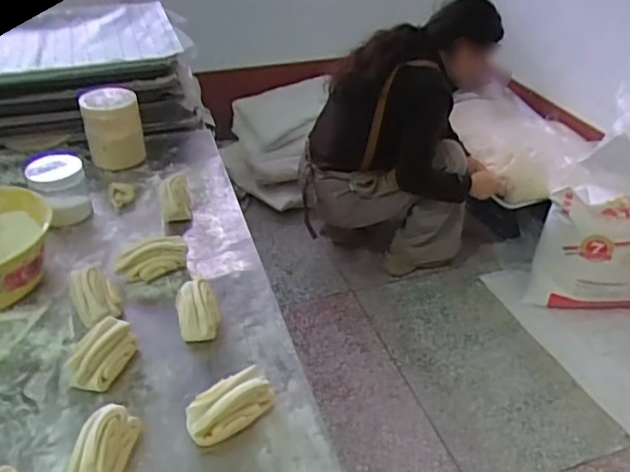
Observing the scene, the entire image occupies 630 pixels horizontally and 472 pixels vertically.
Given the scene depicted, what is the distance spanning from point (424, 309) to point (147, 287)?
4.193 feet

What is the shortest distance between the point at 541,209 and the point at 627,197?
0.387 meters

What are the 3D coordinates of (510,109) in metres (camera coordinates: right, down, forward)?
(0.783, -0.509, 2.358)

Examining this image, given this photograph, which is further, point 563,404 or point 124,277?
point 563,404

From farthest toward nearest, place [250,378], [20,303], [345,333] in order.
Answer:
[345,333] → [20,303] → [250,378]

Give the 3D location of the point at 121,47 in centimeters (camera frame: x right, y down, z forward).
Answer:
(-43.2, -42.1, 131.3)

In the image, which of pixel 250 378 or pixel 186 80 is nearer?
pixel 250 378

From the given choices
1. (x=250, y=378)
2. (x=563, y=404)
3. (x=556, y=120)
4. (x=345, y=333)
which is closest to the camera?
(x=250, y=378)

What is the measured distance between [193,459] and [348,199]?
4.317 ft

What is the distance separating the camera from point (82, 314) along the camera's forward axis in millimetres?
754

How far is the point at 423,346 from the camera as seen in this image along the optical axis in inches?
71.01

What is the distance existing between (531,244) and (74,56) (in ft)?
5.302

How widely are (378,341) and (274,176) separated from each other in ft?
3.202

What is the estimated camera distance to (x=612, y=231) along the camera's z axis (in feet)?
5.865

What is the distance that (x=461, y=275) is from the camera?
208.3cm

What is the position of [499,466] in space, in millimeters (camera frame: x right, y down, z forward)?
(462, 578, 1475)

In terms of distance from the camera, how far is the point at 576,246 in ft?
6.021

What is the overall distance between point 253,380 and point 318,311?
4.161 feet

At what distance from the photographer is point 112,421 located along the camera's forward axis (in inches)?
23.22

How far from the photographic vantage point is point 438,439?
5.013 feet

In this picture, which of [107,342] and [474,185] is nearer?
[107,342]

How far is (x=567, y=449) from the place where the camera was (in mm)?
1509

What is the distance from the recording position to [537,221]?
207.2cm
